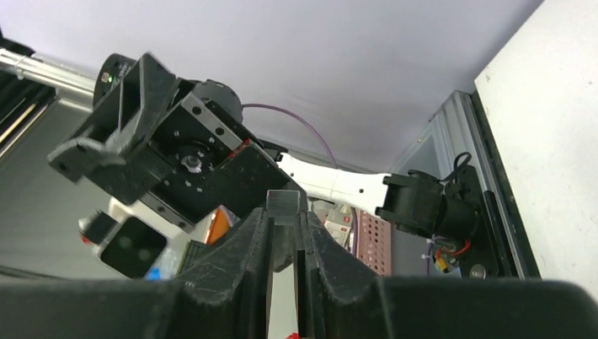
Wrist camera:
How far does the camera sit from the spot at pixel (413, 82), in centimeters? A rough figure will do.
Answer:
73cm or so.
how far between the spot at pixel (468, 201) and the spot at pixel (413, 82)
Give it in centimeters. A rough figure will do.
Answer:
It comes to 28cm.
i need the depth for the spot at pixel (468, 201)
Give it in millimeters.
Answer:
Roughly 568mm from the viewpoint.
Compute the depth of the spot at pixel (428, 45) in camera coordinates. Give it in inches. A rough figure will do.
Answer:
The camera is 26in from the spot at pixel (428, 45).
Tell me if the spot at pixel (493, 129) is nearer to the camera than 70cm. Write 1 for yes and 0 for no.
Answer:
1
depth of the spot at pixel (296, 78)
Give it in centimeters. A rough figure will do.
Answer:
That's 76cm.
